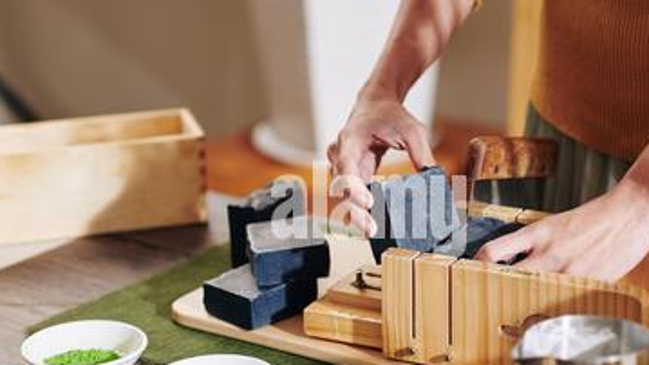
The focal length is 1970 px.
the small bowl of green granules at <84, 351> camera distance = 4.7 ft
